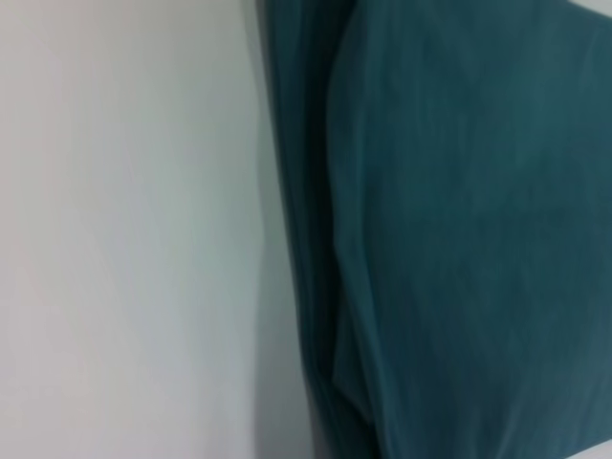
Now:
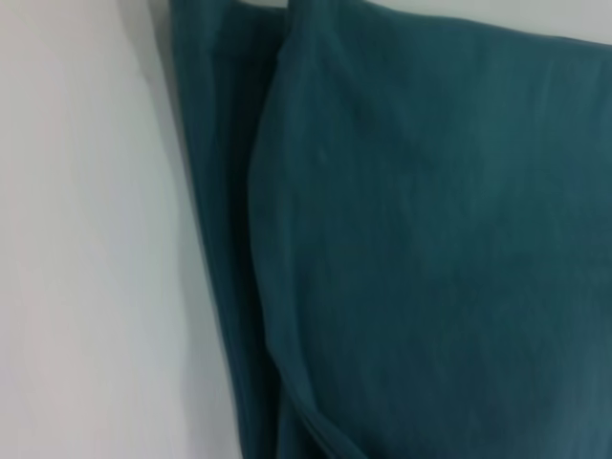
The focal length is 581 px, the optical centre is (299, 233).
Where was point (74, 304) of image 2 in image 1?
[164, 175]
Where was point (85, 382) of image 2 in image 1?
[170, 249]
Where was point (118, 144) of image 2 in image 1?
[210, 35]
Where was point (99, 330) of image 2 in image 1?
[184, 204]
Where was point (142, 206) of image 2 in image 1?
[228, 97]
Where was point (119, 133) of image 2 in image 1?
[211, 25]
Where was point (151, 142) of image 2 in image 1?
[239, 40]
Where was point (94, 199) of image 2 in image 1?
[186, 82]
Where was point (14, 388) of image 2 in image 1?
[108, 241]
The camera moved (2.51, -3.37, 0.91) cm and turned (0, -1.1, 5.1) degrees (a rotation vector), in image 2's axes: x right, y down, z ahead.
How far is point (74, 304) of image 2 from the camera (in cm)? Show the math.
Match in image 1: (164, 175)
Lens distortion: small
Corrected for the turn = (164, 175) rotated by (0, 1.1, -5.1) degrees = (171, 187)
Shift in y = 187 - 304 = -117 px
Pixels from centre = 187 - 233 = -46 px
Depth = (focal length * move down - pixels from centre * move ahead) / shift = (581 * (-3.37) - (-46) * 0.91) / (-117) = (-1957.97 - (-41.86)) / (-117) = -1916.11 / (-117) = 16.4 cm
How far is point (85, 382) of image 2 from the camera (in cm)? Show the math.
Match in image 1: (170, 249)
Lens distortion: small
Corrected for the turn = (170, 249) rotated by (0, 1.1, -5.1) degrees = (184, 260)
Shift in y = 260 - 382 = -122 px
Pixels from centre = 260 - 233 = 27 px
Depth = (focal length * move down - pixels from centre * move ahead) / shift = (581 * (-3.37) - 27 * 0.91) / (-122) = (-1957.97 - 24.57) / (-122) = -1982.54 / (-122) = 16.3 cm
